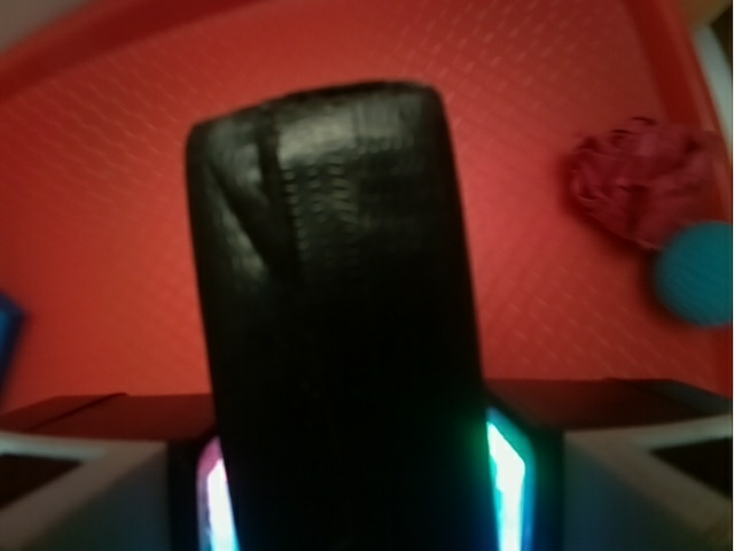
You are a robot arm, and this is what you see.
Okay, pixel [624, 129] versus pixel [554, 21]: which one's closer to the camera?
pixel [624, 129]

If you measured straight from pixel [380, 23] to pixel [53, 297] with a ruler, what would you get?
19.8 cm

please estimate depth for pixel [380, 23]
16.3 cm

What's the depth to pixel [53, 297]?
17.2 cm

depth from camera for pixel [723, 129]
14.0 cm

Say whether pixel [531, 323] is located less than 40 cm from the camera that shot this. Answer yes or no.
yes

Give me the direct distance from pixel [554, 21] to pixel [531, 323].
13.6 cm

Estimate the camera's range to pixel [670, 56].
14.5 cm

